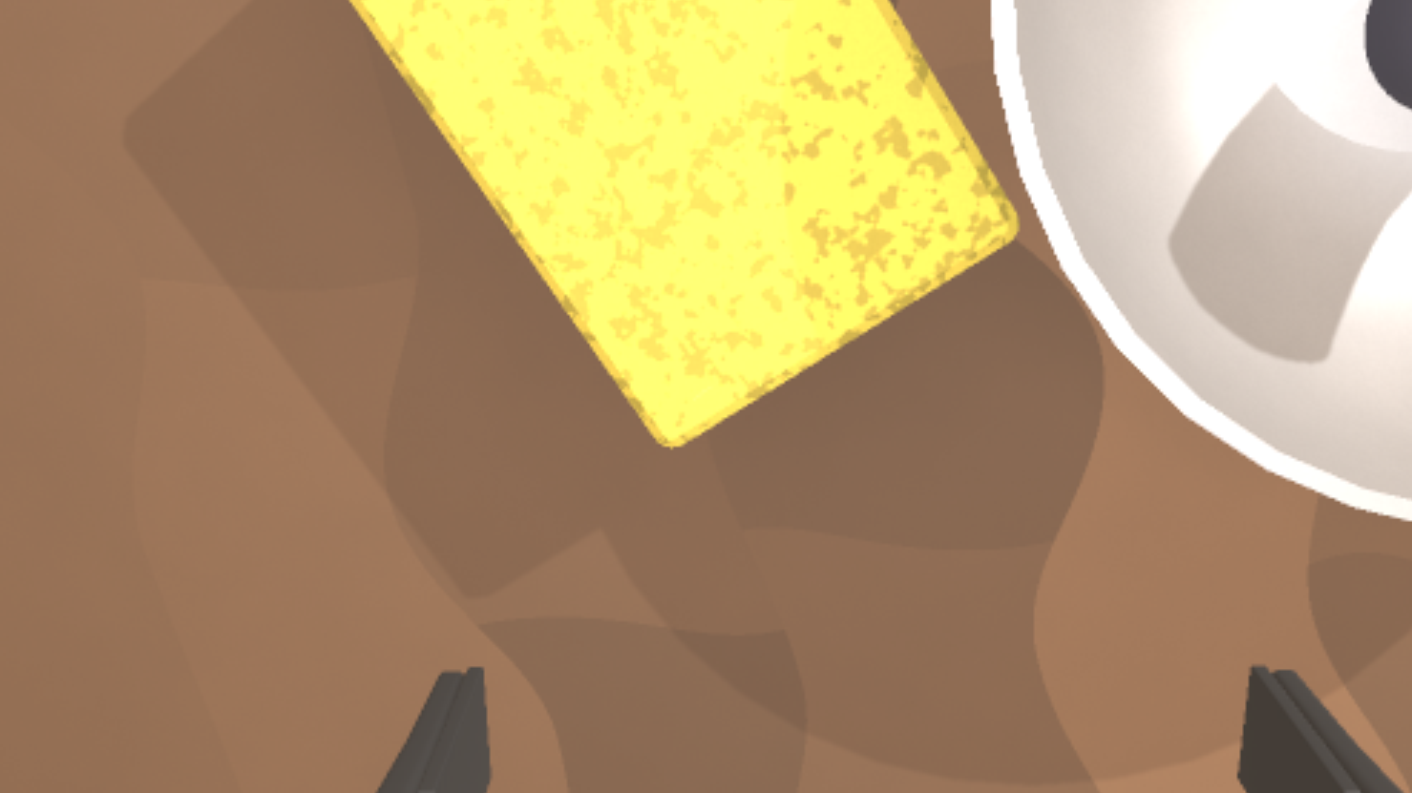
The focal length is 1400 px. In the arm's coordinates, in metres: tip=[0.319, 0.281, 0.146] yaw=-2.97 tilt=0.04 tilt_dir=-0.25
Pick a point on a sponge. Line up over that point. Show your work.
Sponge: pixel (654, 64)
Going straight down, the gripper lands at: (833, 360)
Gap right in the image ≈ -0.028 m
Gap up in the image ≈ 0.055 m
Image right, in the arm's axes = (cos(yaw), sin(yaw)) = (cos(-2.97), sin(-2.97)) = (-0.985, -0.171)
Image up, in the arm's axes = (-sin(yaw), cos(yaw)) = (0.171, -0.985)
Move = gap right × image right + gap up × image up = -0.028 × (-0.985, -0.171) + 0.055 × (0.171, -0.985) = (0.037, -0.049) m
Goal = tip + move = (0.319, 0.281) + (0.037, -0.049) = (0.356, 0.232) m
Distance to move = √(0.037² + (-0.049)²) = 0.061 m
Already lined up (within 0.02 m)? 0.061 ≥ 0.02, so no
